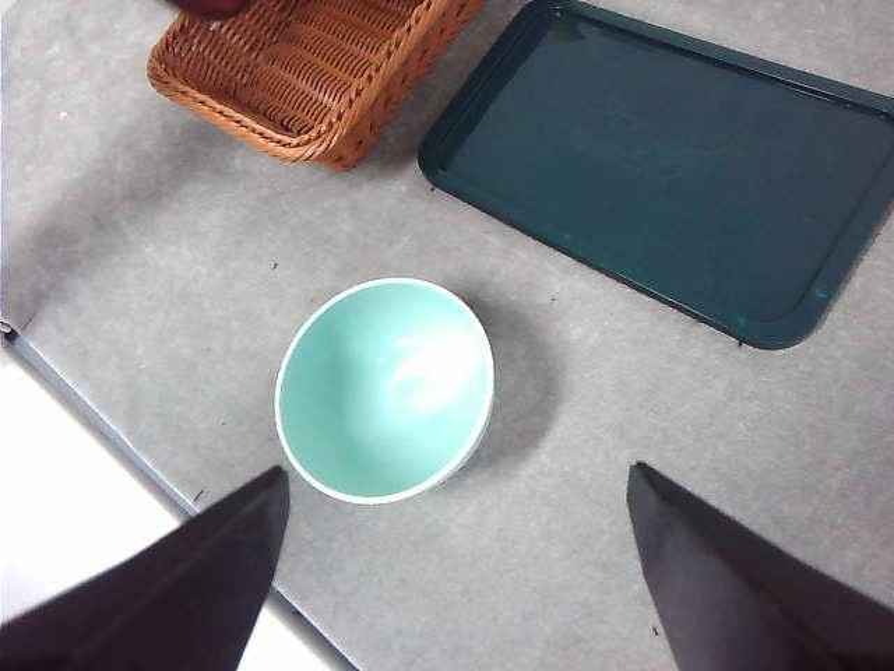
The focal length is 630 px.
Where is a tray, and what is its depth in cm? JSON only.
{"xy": [718, 178], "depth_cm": 36.6}
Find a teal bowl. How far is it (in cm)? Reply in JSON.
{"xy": [386, 378], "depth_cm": 38.2}
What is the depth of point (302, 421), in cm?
33.5
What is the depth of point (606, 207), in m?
0.380
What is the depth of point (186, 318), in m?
0.445
